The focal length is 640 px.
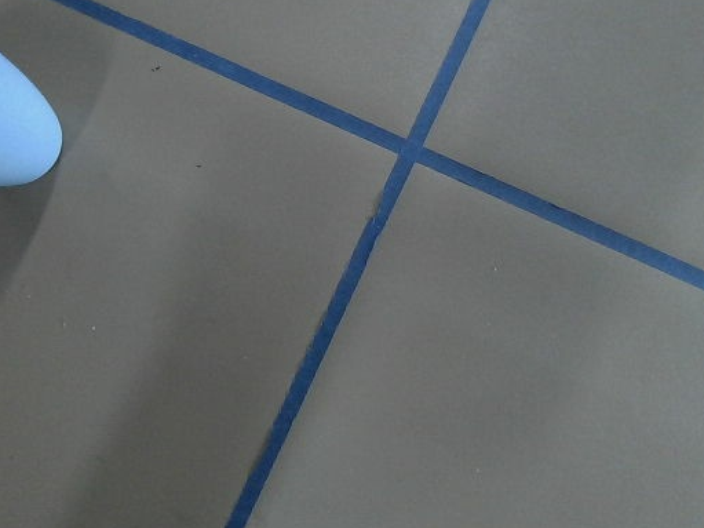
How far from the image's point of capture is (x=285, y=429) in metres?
0.362

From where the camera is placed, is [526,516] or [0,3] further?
[0,3]

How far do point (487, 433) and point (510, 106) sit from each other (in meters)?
0.187

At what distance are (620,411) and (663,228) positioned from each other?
106 mm

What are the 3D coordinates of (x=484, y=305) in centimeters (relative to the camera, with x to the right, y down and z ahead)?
(7.5, 2.3, 36.3)

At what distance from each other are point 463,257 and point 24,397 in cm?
26.5

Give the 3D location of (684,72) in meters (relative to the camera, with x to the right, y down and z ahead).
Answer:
(0.193, -0.111, 0.367)

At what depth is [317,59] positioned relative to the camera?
1.227 ft

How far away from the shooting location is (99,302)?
1.211ft

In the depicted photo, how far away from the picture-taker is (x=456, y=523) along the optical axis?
35.6 centimetres

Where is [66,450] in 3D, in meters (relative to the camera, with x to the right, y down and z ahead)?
(-0.162, 0.106, 0.365)

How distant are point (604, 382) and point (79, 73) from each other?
1.161 feet

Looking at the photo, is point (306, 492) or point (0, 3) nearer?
point (306, 492)

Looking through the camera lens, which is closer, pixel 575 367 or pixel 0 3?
pixel 575 367

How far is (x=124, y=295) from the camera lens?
0.369 metres

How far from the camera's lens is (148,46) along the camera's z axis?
378mm

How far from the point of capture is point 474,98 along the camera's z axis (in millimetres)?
370

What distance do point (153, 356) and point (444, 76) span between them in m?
0.234

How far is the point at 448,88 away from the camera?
0.371 meters

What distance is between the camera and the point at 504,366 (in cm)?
36.0

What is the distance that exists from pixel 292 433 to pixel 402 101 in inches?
7.92
